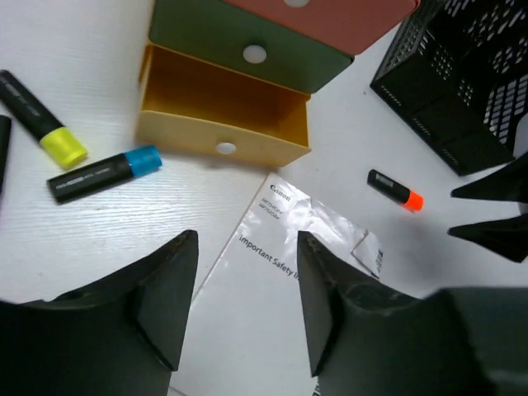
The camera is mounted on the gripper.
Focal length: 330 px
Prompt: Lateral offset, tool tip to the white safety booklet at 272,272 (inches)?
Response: right 0.9

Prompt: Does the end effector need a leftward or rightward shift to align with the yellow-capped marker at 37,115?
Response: left

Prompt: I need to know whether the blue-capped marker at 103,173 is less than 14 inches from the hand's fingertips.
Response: yes

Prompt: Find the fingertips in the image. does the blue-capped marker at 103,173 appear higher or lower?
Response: higher

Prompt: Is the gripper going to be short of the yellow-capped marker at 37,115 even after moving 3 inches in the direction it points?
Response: yes

